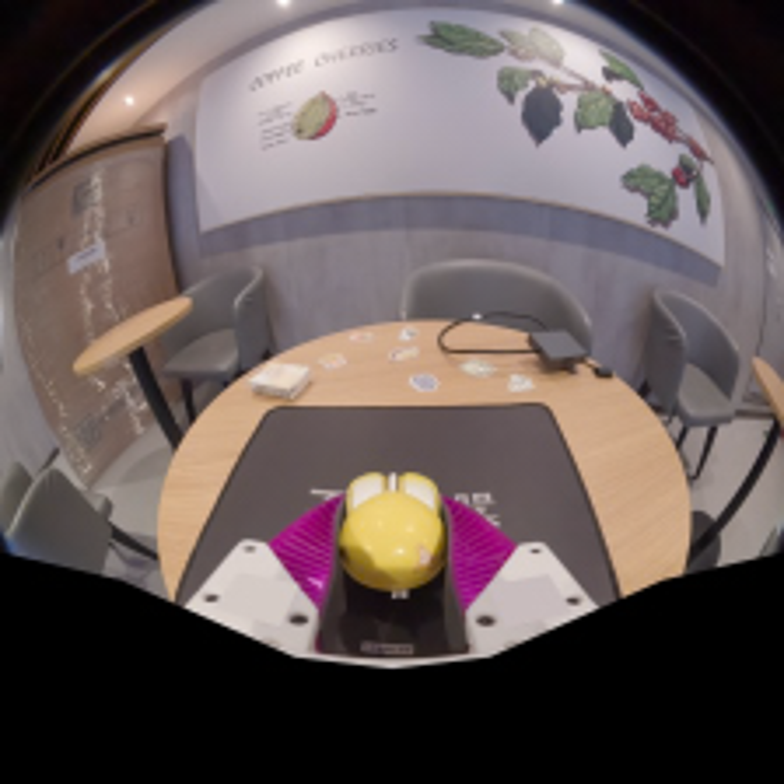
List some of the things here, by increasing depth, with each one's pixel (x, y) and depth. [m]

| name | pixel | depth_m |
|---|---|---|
| small wooden table | [631, 470] | 0.212 |
| black desk mat | [516, 467] | 0.233 |
| black power adapter | [558, 351] | 0.343 |
| small paper sticker | [519, 383] | 0.344 |
| small paper sticker | [425, 383] | 0.352 |
| small paper sticker | [477, 369] | 0.375 |
| gray chair | [456, 288] | 1.047 |
| gray chair | [225, 330] | 1.588 |

